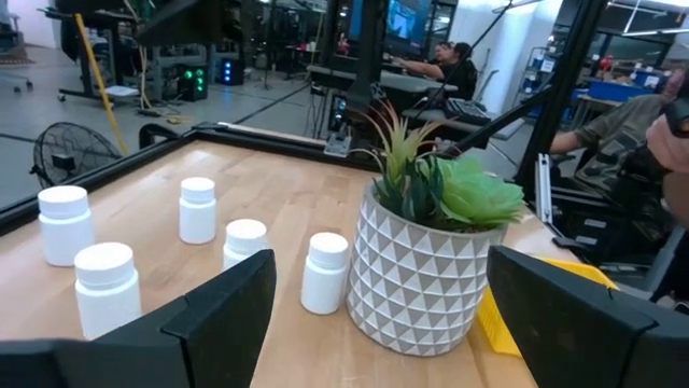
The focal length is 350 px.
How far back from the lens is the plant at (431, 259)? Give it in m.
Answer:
Close to 0.267 m.
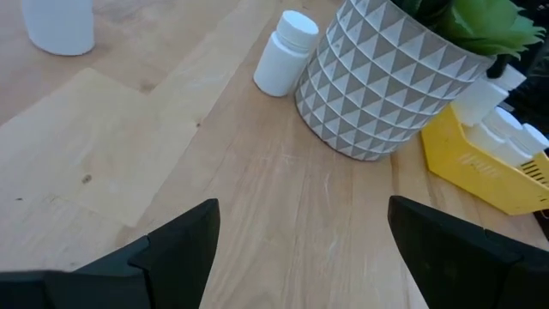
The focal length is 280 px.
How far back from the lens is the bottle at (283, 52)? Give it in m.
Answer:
Close to 0.242 m.
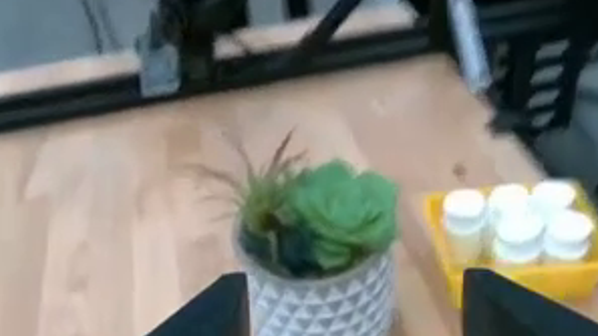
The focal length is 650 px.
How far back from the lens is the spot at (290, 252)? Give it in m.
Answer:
Close to 0.475 m.
